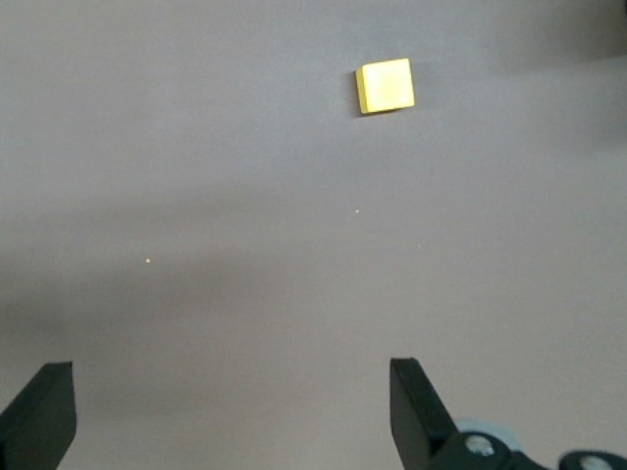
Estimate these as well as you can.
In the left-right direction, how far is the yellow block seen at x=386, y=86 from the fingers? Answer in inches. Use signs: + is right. 5.4
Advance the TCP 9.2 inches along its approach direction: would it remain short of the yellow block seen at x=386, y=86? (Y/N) Y
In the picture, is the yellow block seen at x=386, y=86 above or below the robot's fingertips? above
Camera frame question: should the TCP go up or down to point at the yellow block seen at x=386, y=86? up
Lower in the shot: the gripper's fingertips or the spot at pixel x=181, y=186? the gripper's fingertips
